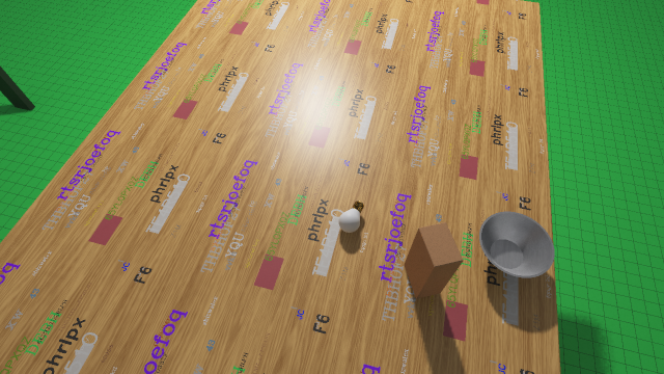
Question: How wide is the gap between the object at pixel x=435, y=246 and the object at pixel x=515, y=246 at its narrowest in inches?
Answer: 3

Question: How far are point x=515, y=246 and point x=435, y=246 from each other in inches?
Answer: 8

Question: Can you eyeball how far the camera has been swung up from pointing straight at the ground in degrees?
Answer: 34

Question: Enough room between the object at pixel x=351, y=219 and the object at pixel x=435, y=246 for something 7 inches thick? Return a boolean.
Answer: false

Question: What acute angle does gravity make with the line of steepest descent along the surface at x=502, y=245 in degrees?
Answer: 89

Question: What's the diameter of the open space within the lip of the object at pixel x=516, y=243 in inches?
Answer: 4

